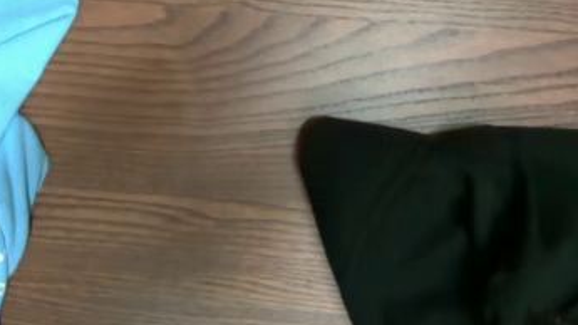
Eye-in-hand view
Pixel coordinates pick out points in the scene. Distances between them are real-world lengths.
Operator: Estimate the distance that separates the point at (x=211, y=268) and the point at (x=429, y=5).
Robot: 22 centimeters
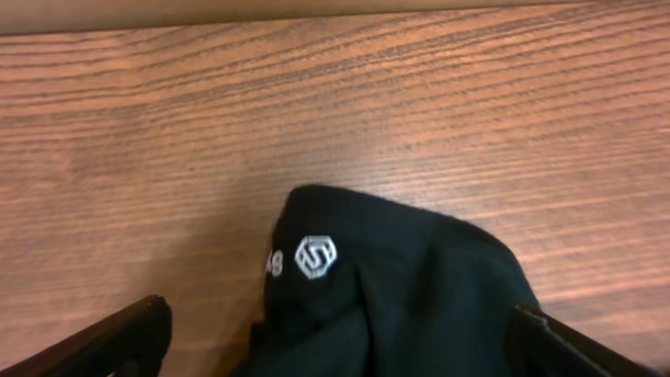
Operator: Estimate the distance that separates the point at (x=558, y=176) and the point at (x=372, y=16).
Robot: 13 centimeters
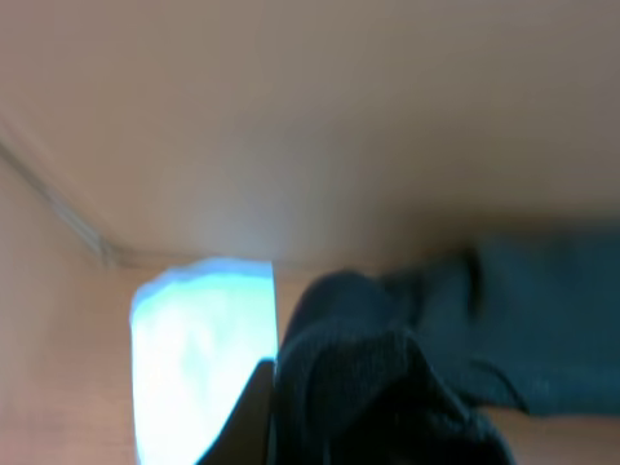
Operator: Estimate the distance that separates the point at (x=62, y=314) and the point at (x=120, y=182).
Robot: 31 centimeters
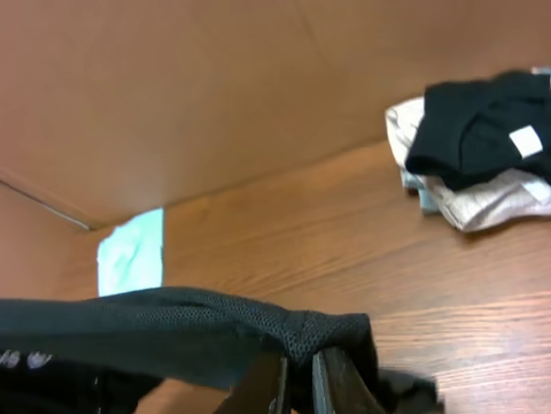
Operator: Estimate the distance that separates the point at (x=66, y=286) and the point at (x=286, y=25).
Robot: 93 centimeters
